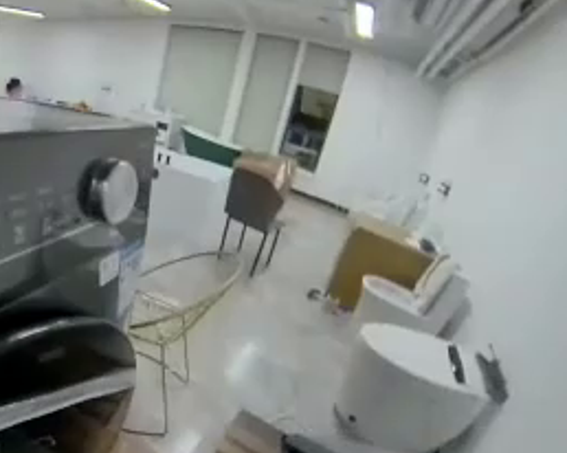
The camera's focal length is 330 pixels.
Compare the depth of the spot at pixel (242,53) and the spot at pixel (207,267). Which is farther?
The spot at pixel (242,53)
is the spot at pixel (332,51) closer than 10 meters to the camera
Yes
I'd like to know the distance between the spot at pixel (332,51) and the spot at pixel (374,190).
Roughly 2.31 meters
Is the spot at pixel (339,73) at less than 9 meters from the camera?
Yes
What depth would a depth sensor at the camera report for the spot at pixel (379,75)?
Roughly 5.53 meters
